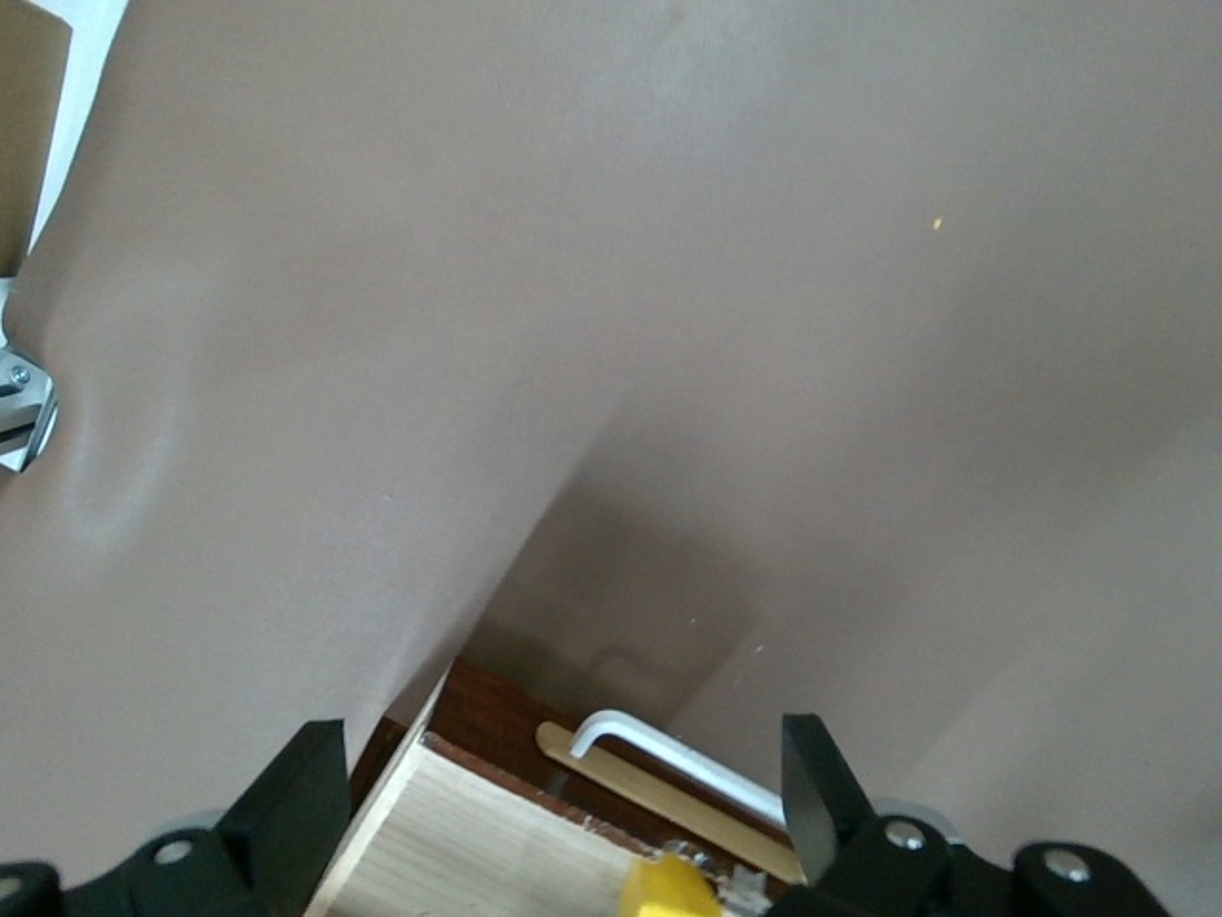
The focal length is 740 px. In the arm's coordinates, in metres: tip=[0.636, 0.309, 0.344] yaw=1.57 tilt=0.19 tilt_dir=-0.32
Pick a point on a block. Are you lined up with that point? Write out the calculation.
Block: at (665, 887)
Going straight down, the gripper lands at: (625, 397)
Gap right in the picture ≈ 0.027 m
Gap up in the picture ≈ -0.255 m
Picture right, in the arm's axes = (cos(yaw), sin(yaw)) = (cos(1.57), sin(1.57)) = (0.001, 1.000)
Picture up, in the arm's axes = (-sin(yaw), cos(yaw)) = (-1.000, 0.001)
Move = gap right × picture right + gap up × picture up = 0.027 × (0.001, 1.000) + (-0.255) × (-1.000, 0.001) = (0.255, 0.027) m
Target = tip + move = (0.636, 0.309) + (0.255, 0.027) = (0.891, 0.336) m
Distance to move = √(0.255² + 0.027²) = 0.256 m
Lined up (within 0.02 m)? 0.256 ≥ 0.02, so no
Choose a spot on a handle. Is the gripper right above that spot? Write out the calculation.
Handle: at (667, 755)
Going straight down, the gripper lands at: (625, 397)
Gap right in the picture ≈ 0.027 m
Gap up in the picture ≈ -0.170 m
Picture right, in the arm's axes = (cos(yaw), sin(yaw)) = (cos(1.57), sin(1.57)) = (0.001, 1.000)
Picture up, in the arm's axes = (-sin(yaw), cos(yaw)) = (-1.000, 0.001)
Move = gap right × picture right + gap up × picture up = 0.027 × (0.001, 1.000) + (-0.170) × (-1.000, 0.001) = (0.170, 0.027) m
Target = tip + move = (0.636, 0.309) + (0.170, 0.027) = (0.806, 0.336) m
Distance to move = √(0.170² + 0.027²) = 0.172 m
Lined up (within 0.02 m)? 0.172 ≥ 0.02, so no
